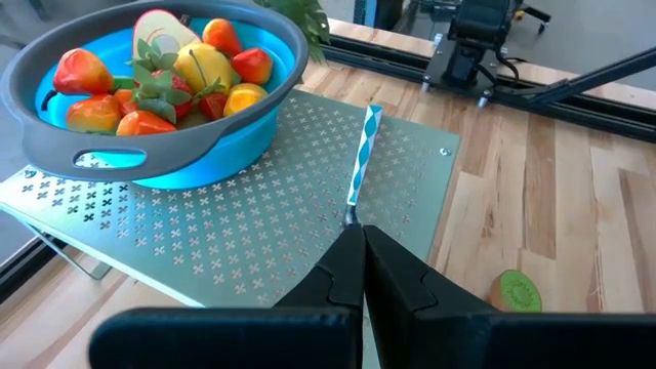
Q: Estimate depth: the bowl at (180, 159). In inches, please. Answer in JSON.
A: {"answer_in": 6.6}
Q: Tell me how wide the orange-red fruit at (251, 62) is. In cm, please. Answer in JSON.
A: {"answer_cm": 3.0}
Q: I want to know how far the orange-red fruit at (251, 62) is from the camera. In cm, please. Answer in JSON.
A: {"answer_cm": 27.6}
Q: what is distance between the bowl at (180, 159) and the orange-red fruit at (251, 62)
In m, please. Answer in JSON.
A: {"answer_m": 0.142}
